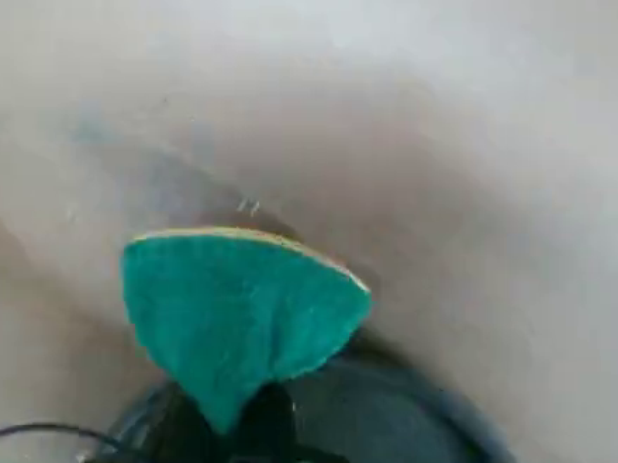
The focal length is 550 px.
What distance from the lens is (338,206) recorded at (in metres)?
0.187

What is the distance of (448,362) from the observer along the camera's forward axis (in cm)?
20.0

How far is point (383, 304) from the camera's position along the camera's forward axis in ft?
0.642

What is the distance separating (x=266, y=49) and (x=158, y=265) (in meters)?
0.083

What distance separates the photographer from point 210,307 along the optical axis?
0.430 ft

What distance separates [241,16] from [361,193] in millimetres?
69

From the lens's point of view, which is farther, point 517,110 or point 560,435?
point 560,435

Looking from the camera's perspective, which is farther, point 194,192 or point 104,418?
point 104,418

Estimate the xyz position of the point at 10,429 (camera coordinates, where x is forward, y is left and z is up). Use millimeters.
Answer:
(217, 125, -84)

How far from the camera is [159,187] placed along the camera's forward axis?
0.188 meters

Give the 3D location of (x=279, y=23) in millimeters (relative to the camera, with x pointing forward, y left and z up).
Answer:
(173, 10, 66)

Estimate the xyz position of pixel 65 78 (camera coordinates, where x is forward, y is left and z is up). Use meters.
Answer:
(0.180, 0.083, 0.053)

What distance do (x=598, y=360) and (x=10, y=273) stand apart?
21.7 cm

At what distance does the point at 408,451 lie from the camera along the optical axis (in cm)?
21.0

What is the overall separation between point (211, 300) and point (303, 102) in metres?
0.079

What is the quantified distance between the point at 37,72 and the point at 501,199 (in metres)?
0.162

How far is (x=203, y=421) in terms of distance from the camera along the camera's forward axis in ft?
0.406

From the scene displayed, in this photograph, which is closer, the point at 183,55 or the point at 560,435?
the point at 183,55

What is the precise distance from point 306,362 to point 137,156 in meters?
0.097

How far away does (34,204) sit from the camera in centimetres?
19.2

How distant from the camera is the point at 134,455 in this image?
0.339 ft
